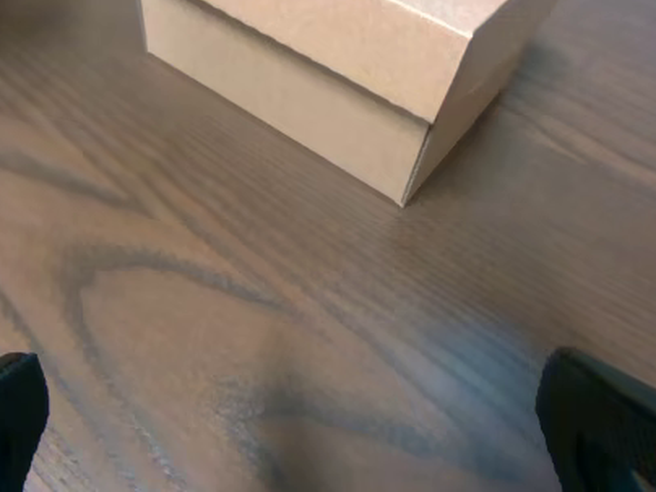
(1) If the gripper were to line up with the box @ <349, 15>, would it shift left or right?
Solution: Right.
(2) Give me the range from the camera to the box @ <349, 15>.
Solution: 21.3cm.
